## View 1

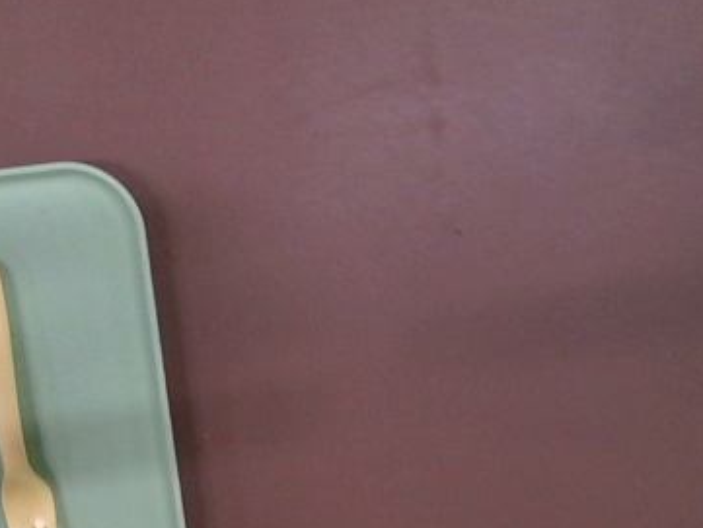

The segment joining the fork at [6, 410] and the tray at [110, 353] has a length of 5.7 cm.
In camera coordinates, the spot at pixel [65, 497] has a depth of 35.1 cm.
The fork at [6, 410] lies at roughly 33.9 cm from the camera.
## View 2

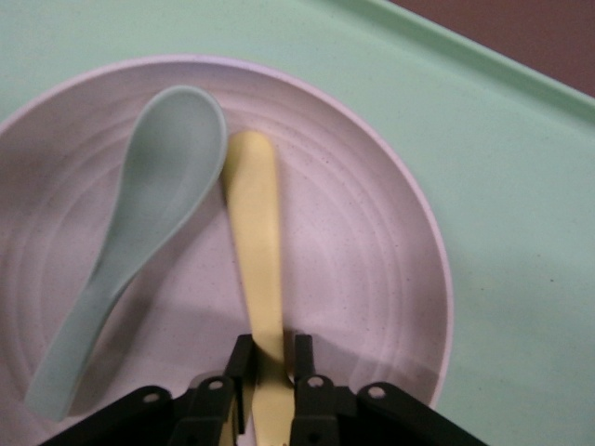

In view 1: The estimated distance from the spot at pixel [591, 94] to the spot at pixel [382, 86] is 9.7 cm.
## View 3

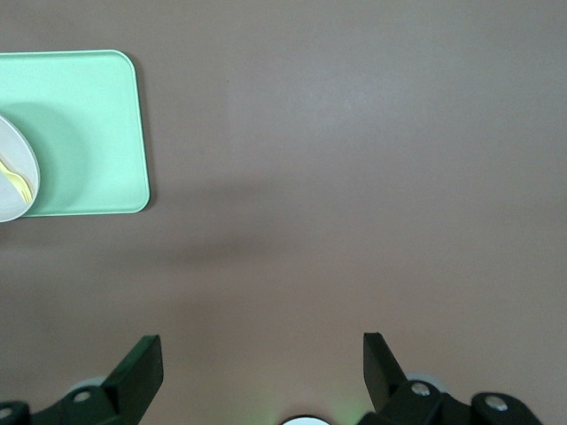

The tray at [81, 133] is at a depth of 57.4 cm.
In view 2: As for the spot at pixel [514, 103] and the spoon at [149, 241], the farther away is the spot at pixel [514, 103].
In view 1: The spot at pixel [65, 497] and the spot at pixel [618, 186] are 30.8 cm apart.
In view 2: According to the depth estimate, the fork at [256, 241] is 15.0 cm from the camera.
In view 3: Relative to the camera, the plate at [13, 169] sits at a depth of 58.2 cm.
